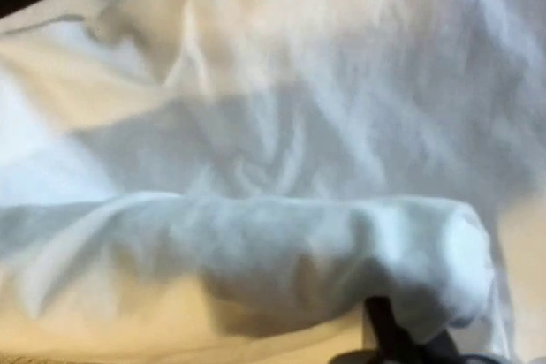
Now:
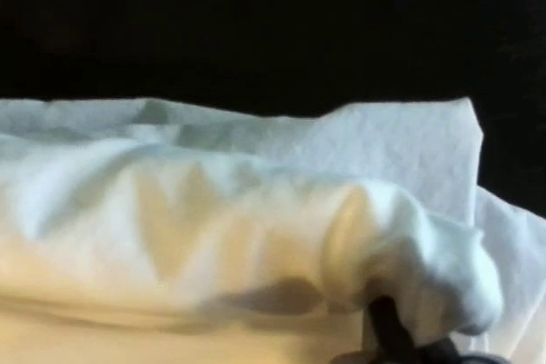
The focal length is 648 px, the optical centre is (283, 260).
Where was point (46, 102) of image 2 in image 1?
out of view
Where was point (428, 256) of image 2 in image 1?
moved
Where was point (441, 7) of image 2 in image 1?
out of view
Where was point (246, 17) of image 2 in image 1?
out of view
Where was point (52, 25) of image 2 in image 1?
out of view
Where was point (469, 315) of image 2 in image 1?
moved
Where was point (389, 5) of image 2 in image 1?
out of view
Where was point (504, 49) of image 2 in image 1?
out of view
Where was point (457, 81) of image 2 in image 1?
out of view
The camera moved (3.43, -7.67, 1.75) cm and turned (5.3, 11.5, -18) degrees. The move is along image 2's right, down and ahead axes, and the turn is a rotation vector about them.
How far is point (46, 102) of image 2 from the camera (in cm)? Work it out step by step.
Match in image 1: out of view, so can't triangulate
Depth by eye ~ 22.2 cm
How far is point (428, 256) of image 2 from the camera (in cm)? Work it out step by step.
Match in image 1: it moved, so can't triangulate
Depth by eye ~ 15.3 cm
